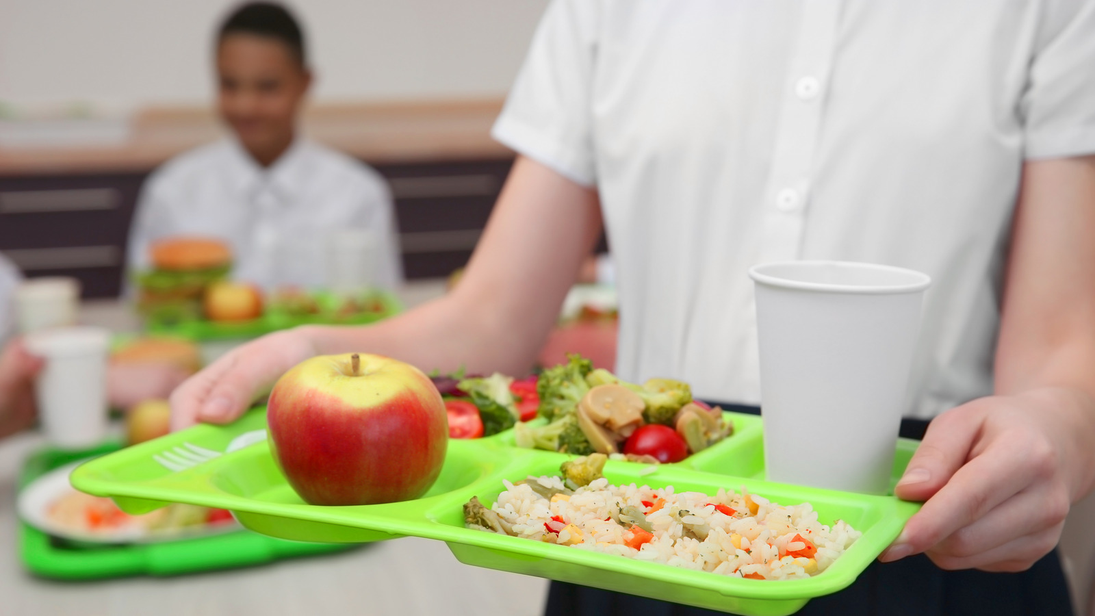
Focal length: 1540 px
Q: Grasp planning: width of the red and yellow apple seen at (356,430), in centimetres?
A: 7.4 cm.
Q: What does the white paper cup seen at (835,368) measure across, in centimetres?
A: 7.0 cm.
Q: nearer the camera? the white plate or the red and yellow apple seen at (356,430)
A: The red and yellow apple.
